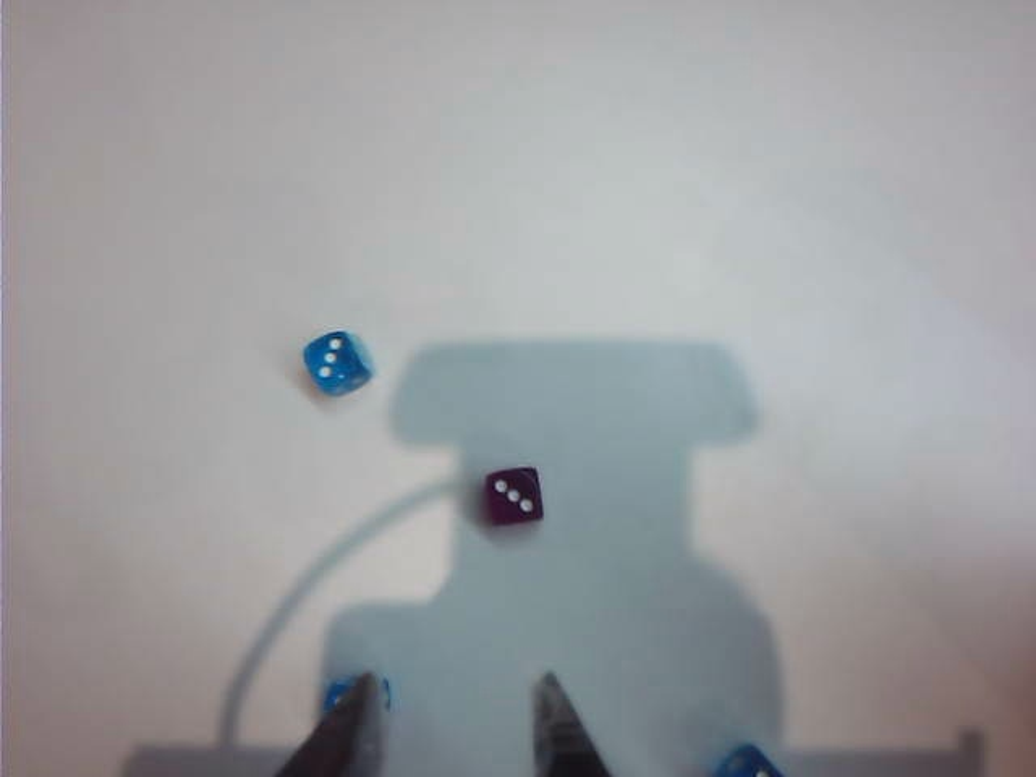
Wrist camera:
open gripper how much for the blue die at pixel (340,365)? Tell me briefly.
About 1.4 cm, judging by the image.
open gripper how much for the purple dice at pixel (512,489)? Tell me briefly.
About 1.2 cm, judging by the image.
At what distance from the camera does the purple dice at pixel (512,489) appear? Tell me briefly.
Somewhere near 16.2 cm.
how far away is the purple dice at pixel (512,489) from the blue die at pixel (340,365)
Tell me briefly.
Roughly 4.9 cm in a straight line.
